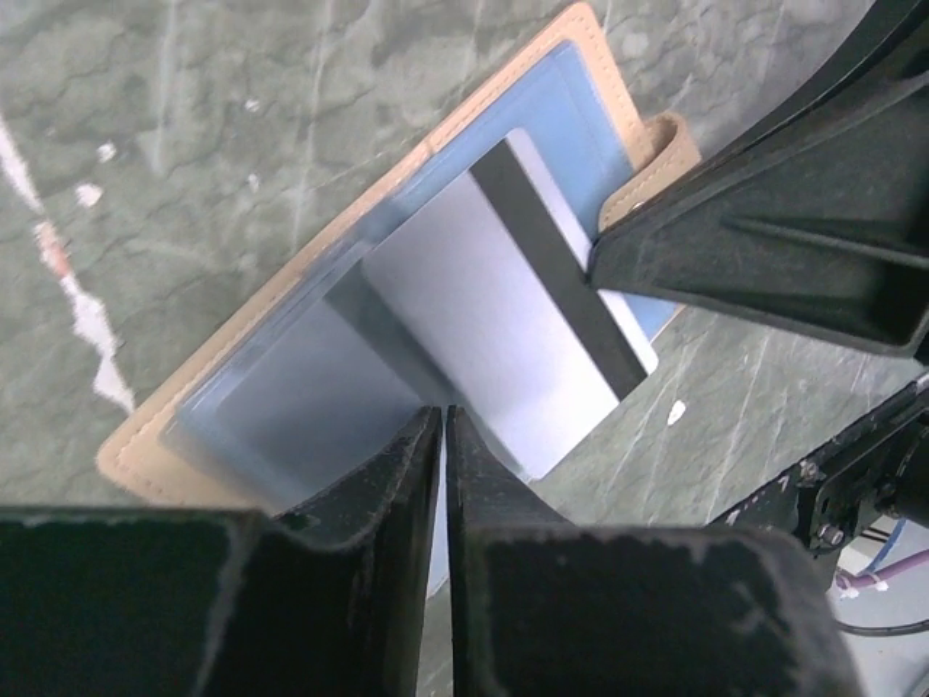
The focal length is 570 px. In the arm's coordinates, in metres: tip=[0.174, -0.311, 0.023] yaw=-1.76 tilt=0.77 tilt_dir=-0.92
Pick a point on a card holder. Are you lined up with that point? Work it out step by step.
Card holder: at (140, 458)
Where the gripper would land if it went straight down: (435, 402)
Error right in the picture: about -0.074 m
Error up in the picture: about 0.005 m (measured parallel to the ground, though from here the point appears below the landing spot)
Picture right, in the arm's axes = (cos(yaw), sin(yaw)) = (cos(-1.76), sin(-1.76)) = (-0.188, -0.982)
Picture up, in the arm's axes = (-sin(yaw), cos(yaw)) = (0.982, -0.188)
Move = error right * picture right + error up * picture up = -0.074 * (-0.188, -0.982) + 0.005 * (0.982, -0.188) = (0.019, 0.072) m
Target = tip + move = (0.174, -0.311) + (0.019, 0.072) = (0.193, -0.239) m
Distance to move = sqrt(0.019^2 + 0.072^2) = 0.074 m
Lined up (within 0.02 m)? 0.074 >= 0.02, so no
